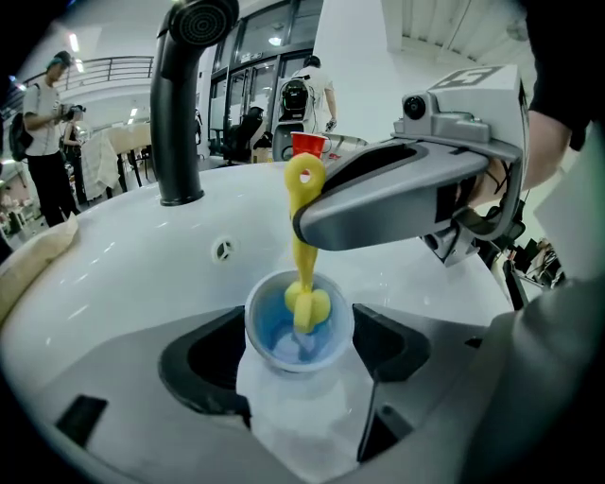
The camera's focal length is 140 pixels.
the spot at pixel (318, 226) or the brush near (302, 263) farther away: brush near (302, 263)
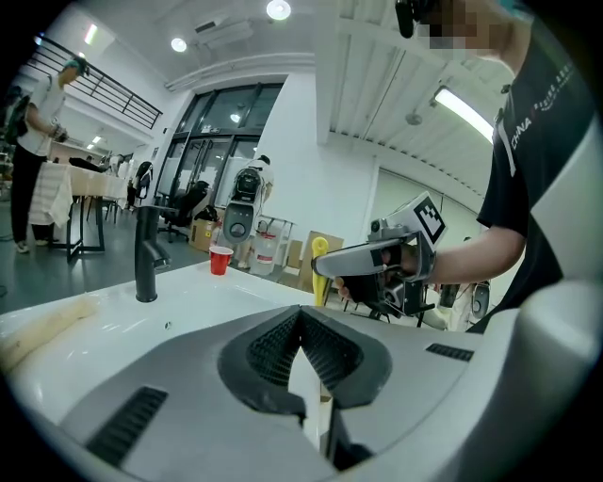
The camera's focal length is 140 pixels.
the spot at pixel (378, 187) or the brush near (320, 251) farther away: spot at pixel (378, 187)
